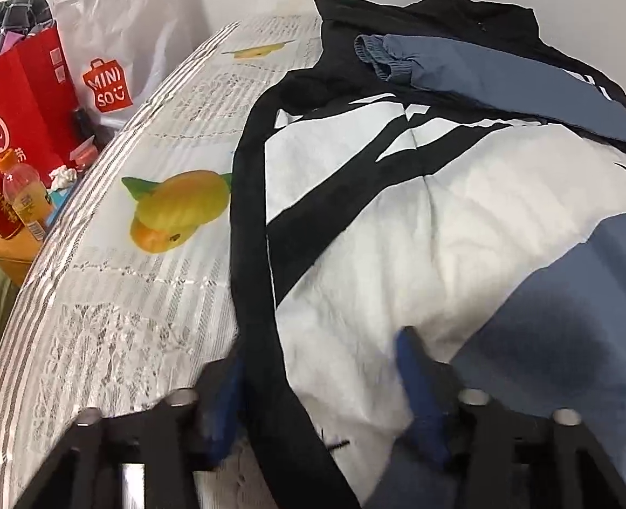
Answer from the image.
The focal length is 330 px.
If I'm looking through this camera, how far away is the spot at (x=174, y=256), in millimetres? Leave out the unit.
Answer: 151
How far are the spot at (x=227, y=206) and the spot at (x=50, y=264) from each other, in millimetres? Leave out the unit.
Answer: 115
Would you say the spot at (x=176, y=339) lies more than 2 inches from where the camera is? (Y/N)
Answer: Y
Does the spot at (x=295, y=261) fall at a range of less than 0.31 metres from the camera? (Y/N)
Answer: Y
